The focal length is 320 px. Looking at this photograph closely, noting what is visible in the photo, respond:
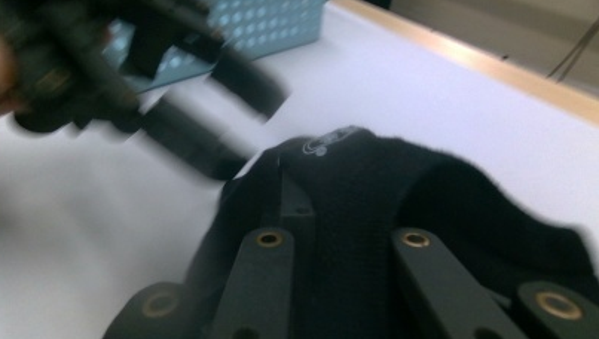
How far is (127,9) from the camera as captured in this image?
151mm

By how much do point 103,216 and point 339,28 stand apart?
38.3 cm

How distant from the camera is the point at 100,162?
258mm

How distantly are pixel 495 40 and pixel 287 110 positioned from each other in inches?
54.58

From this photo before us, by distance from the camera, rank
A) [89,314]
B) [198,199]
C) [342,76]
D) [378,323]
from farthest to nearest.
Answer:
[342,76], [198,199], [89,314], [378,323]

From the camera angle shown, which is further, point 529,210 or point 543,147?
point 543,147

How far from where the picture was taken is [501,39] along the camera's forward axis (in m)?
1.308

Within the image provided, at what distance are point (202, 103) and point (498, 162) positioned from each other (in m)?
0.275

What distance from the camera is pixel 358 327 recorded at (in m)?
0.067

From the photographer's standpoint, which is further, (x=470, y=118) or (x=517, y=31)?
(x=517, y=31)

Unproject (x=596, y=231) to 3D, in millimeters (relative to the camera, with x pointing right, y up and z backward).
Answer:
(206, -43, -226)

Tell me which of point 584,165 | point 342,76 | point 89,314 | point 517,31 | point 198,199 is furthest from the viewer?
point 517,31

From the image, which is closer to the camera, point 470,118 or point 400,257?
point 400,257

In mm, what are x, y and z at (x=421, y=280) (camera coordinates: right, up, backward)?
(22, -20, -59)

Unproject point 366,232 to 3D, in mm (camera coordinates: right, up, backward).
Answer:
(15, -15, -75)

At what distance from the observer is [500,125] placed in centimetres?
30.8

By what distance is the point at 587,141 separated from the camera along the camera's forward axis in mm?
294

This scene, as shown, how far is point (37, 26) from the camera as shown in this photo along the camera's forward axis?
0.127m

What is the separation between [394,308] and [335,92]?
0.967 ft

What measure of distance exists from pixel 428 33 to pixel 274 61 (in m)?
0.270

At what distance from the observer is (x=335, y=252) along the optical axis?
0.245 feet

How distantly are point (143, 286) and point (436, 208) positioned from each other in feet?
0.569

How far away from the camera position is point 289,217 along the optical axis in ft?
0.261
